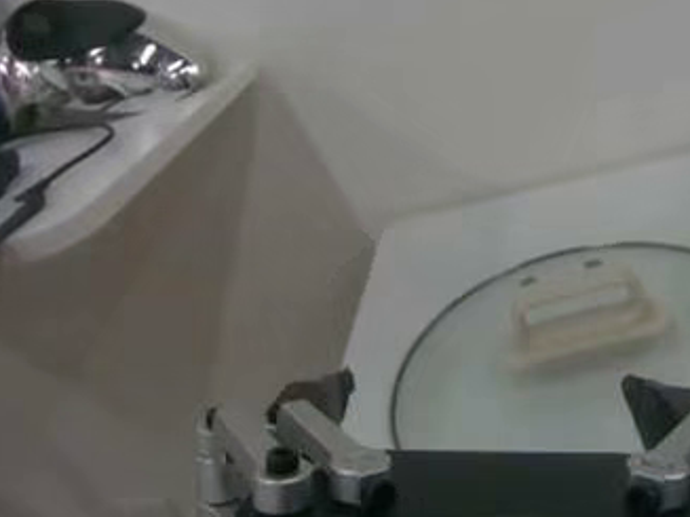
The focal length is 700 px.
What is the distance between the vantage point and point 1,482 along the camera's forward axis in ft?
3.691

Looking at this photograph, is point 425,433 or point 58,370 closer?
point 425,433

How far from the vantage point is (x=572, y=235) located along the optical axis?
0.604 meters

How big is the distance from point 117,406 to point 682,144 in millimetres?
790

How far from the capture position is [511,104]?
675 mm

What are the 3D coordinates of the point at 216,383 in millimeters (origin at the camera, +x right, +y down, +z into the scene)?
(-160, 159, 947)

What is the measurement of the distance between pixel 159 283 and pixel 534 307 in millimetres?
558

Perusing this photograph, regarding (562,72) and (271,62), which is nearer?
(562,72)

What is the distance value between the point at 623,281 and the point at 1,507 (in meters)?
1.062

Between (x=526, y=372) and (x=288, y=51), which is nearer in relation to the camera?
(x=526, y=372)

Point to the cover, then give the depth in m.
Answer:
(602, 342), 0.432 m

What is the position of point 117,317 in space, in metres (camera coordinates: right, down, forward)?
(-0.274, 0.071, 0.922)

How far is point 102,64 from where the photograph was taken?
660 millimetres

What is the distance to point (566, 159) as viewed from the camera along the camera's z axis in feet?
2.262

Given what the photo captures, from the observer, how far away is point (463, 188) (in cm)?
73.3

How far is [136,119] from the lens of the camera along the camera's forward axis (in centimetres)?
61.7

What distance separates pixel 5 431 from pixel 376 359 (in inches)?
28.34

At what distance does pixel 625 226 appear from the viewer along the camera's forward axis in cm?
58.2
